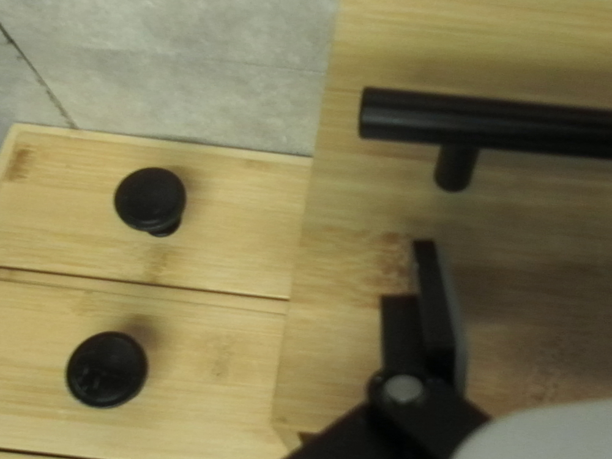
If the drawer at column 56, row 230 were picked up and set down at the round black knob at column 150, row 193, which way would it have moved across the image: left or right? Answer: Right.
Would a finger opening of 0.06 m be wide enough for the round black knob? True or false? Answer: True.
